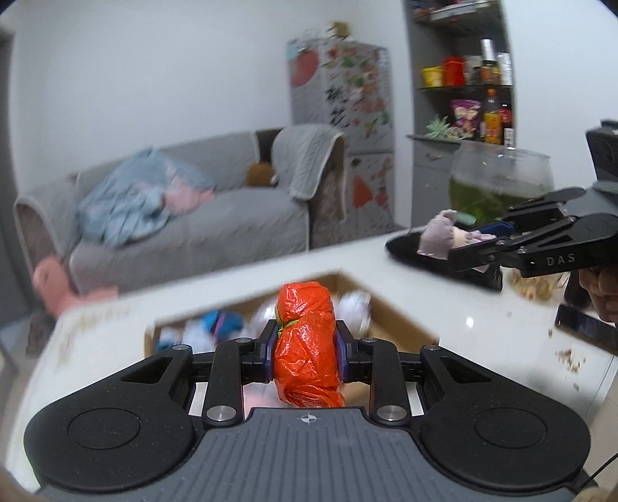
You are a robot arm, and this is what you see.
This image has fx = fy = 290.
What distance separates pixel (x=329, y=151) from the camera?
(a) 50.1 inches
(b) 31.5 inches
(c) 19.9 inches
(a) 50.1 inches
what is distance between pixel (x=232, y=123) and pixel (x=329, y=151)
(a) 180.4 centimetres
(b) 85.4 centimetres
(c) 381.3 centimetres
(b) 85.4 centimetres
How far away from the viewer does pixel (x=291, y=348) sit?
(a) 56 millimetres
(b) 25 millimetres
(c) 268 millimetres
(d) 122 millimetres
(d) 122 millimetres
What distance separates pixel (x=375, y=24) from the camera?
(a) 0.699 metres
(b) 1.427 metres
(b) 1.427 metres
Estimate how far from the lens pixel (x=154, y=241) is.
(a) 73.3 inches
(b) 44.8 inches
(b) 44.8 inches
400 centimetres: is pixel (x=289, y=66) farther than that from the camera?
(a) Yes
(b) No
(b) No
